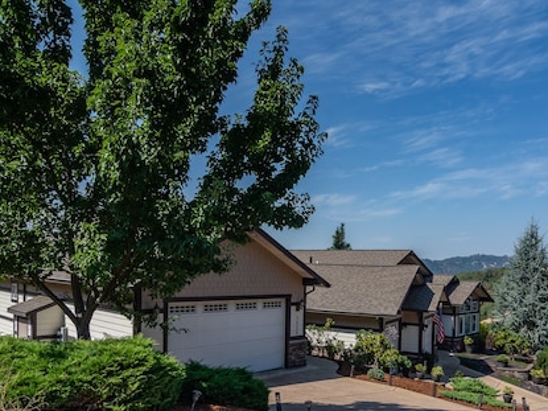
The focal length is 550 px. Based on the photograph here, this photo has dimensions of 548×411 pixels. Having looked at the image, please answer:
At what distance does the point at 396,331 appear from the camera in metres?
25.8

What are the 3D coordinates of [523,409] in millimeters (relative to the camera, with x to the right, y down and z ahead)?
(8249, 6727, 17391)

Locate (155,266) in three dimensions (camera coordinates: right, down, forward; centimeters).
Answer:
(-203, 105, 954)

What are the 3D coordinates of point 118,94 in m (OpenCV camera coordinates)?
(-2.38, -1.69, 8.64)

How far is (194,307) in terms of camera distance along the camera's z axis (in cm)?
1680

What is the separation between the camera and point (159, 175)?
8.71m

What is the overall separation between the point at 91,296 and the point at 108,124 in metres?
3.78

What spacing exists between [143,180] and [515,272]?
34.4m

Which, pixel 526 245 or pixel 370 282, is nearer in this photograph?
pixel 370 282

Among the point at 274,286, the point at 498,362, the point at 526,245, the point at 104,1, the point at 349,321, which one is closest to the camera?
the point at 104,1

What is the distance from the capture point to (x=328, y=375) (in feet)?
62.1

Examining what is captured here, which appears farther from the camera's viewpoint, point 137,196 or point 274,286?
point 274,286

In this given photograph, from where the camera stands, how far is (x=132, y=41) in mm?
8526

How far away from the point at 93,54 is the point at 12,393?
5.76 m

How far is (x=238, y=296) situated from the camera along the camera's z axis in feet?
58.8

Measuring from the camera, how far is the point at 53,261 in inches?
368

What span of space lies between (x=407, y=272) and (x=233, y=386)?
17170 millimetres

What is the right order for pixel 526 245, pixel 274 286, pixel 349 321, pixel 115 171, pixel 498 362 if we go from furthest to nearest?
pixel 526 245 → pixel 498 362 → pixel 349 321 → pixel 274 286 → pixel 115 171

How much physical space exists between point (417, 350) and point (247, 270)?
1247 centimetres

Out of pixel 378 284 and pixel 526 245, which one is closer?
pixel 378 284

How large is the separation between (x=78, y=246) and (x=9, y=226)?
1.34m

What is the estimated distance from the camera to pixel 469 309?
38.0 metres

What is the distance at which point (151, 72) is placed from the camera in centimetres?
864
